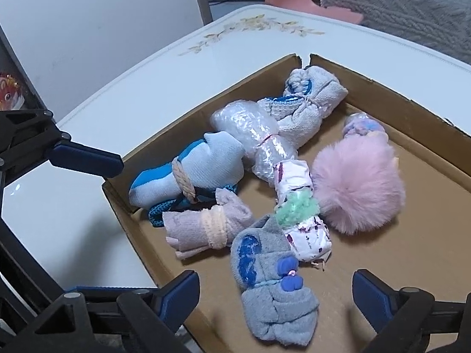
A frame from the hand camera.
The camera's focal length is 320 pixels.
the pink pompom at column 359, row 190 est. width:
5.8 cm
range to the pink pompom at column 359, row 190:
19.7 cm
